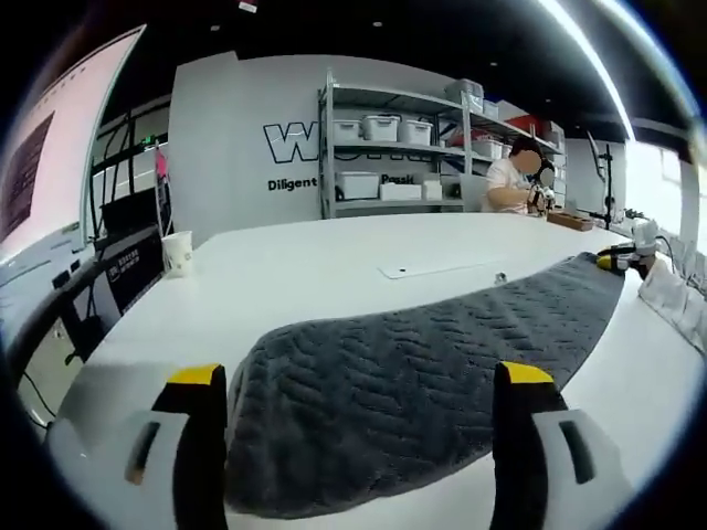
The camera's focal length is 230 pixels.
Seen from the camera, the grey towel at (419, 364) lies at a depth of 17.0 cm.
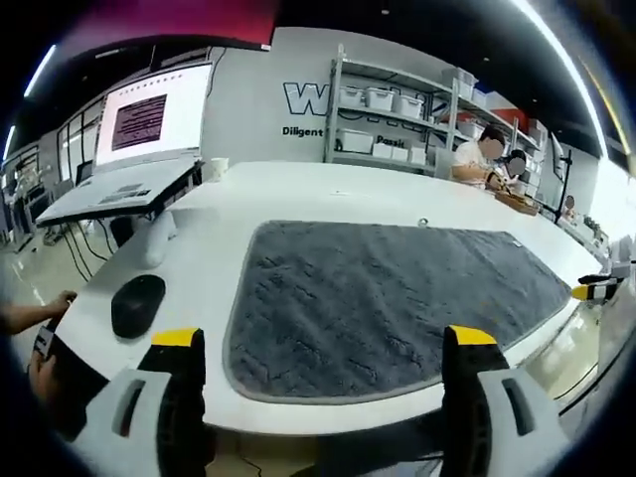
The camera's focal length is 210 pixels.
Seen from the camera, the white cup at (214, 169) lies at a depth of 66.9 cm.
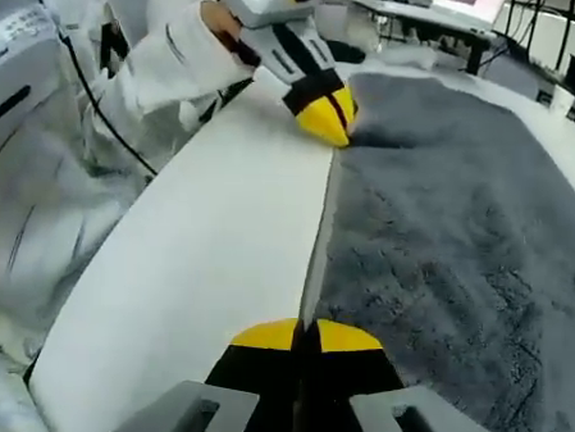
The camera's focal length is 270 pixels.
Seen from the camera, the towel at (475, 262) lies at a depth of 14.2 cm.
